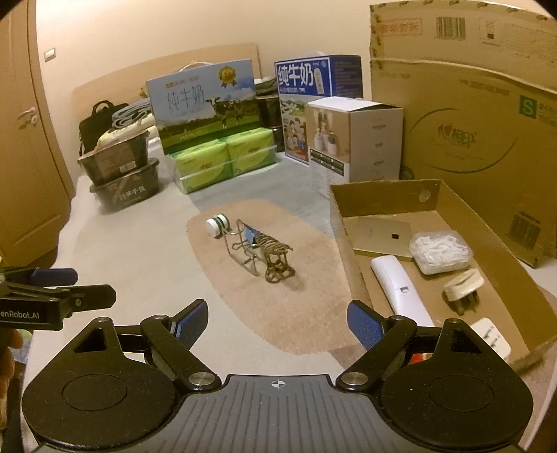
- the shallow cardboard tray at (383, 204) observed depth: 41.7 centimeters
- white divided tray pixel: not in the image
- the spot at (391, 296) observed depth: 27.9 centimeters
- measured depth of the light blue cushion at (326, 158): light blue cushion not visible
